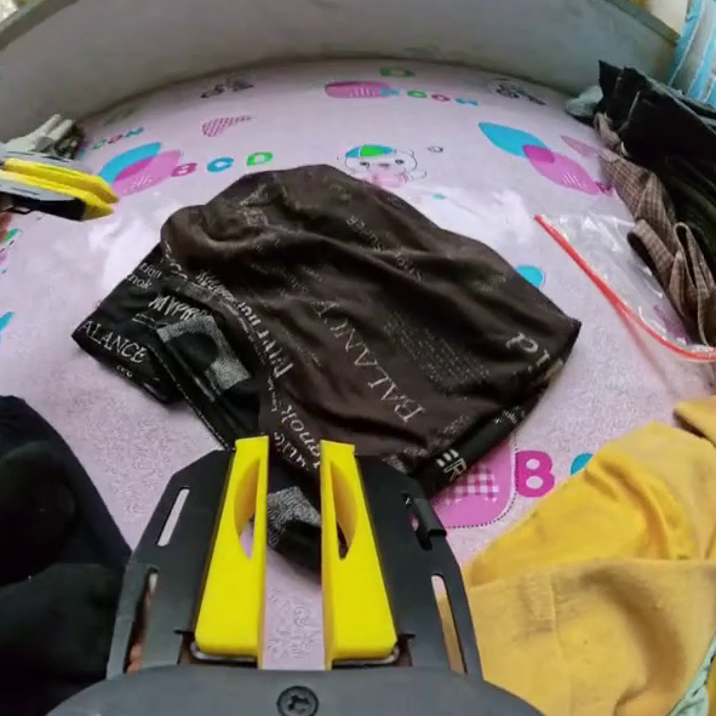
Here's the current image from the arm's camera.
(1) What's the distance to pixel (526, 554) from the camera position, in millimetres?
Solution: 194mm.
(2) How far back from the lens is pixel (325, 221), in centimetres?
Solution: 34.8cm.
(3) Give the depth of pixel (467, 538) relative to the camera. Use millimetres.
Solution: 238mm.
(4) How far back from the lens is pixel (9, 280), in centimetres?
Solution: 38.6cm.
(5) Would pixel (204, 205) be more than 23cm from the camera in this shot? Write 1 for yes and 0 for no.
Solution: 1
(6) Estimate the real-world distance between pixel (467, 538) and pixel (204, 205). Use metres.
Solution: 0.446m.
